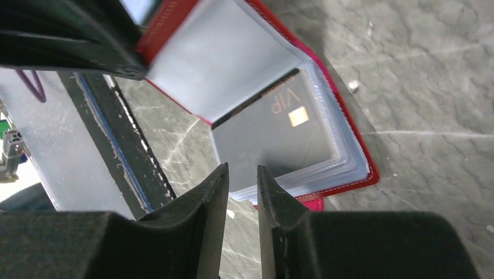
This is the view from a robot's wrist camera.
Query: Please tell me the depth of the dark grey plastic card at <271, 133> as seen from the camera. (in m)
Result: Along the camera's viewing axis, the dark grey plastic card at <271, 133> is 0.156 metres out.
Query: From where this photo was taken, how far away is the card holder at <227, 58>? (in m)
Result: The depth of the card holder at <227, 58> is 0.150 metres.
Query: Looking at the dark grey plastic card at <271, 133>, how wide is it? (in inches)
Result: The real-world width of the dark grey plastic card at <271, 133> is close to 2.1 inches.
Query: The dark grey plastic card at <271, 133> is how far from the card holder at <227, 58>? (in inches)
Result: Straight-line distance, the card holder at <227, 58> to the dark grey plastic card at <271, 133>: 2.1 inches.
